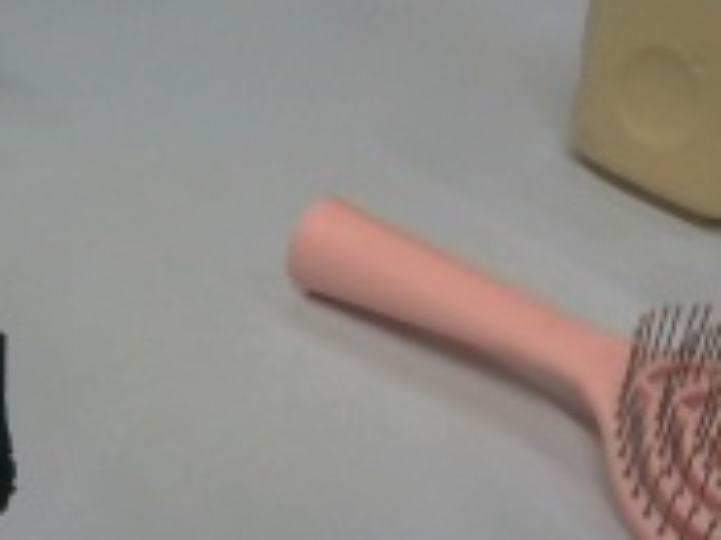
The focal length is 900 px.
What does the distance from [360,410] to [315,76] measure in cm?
20.2

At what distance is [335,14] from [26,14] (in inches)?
6.34

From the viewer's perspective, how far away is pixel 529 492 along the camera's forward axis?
230 millimetres

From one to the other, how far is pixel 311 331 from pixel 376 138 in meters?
0.118

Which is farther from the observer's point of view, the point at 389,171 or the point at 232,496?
the point at 389,171

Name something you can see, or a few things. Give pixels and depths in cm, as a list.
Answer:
- hairbrush (574,364): 23.6 cm

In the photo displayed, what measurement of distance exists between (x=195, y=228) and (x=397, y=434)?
0.117 meters

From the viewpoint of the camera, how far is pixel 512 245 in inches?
12.23

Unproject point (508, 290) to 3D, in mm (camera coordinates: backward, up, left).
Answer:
(-251, -6, -40)

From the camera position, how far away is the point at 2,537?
0.704 feet

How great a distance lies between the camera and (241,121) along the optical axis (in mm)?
376

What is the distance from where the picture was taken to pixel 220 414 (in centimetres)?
24.9

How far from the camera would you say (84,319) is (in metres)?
0.278

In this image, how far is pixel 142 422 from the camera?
245mm

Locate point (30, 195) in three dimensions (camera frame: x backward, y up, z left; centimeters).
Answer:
(-33.1, 2.8, 12.5)

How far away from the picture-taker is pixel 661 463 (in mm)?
218

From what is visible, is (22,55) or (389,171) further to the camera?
(22,55)

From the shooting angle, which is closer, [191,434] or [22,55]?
[191,434]
